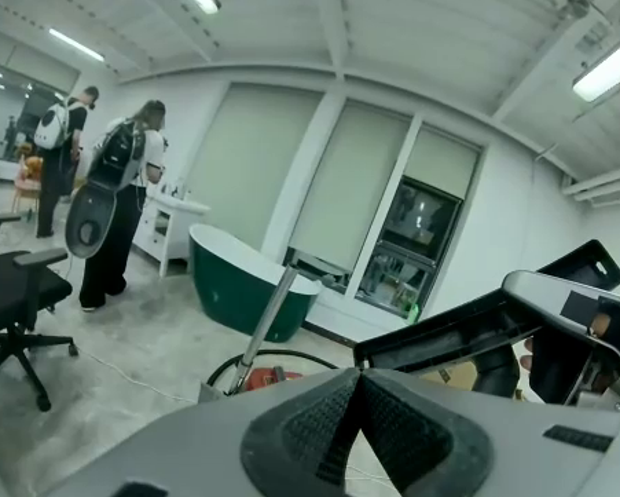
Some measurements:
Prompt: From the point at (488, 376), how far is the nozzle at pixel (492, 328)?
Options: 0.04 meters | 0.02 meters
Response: 0.04 meters

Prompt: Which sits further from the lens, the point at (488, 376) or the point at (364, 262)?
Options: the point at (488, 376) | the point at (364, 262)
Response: the point at (364, 262)

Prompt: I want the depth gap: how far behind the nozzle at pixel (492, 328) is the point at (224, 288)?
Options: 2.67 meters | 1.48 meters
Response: 1.48 meters

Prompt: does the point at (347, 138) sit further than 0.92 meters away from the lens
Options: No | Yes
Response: Yes

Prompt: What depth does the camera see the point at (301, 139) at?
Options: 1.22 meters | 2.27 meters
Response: 2.27 meters

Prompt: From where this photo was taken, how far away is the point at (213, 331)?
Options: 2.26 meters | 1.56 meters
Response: 1.56 meters

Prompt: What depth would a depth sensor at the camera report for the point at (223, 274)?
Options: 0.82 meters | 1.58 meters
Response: 1.58 meters

